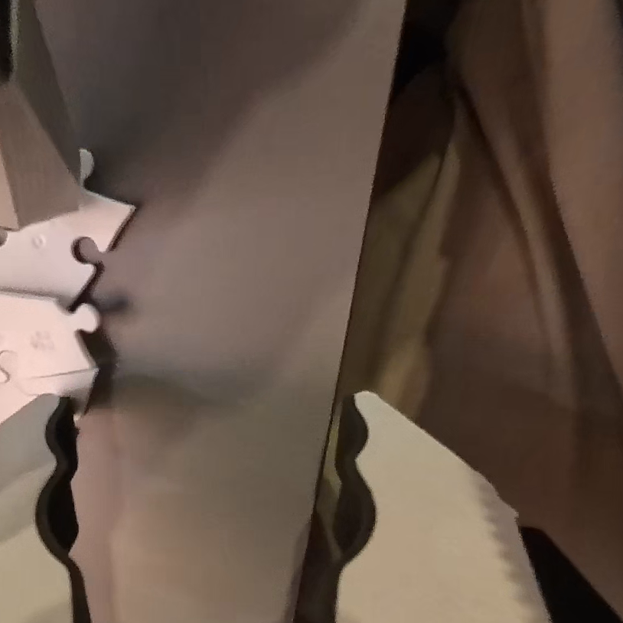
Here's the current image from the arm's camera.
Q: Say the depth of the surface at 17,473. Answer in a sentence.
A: The distance between the lens and the surface at 17,473 is 9.0 cm.
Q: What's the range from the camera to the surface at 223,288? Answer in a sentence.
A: The surface at 223,288 has a depth from the camera of 13.7 cm.
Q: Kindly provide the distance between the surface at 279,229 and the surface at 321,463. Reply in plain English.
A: Straight-line distance, the surface at 279,229 to the surface at 321,463: 5.3 cm.
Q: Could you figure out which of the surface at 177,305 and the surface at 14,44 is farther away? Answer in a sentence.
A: Comparing the surface at 14,44 and the surface at 177,305, the more distant object is the surface at 177,305.
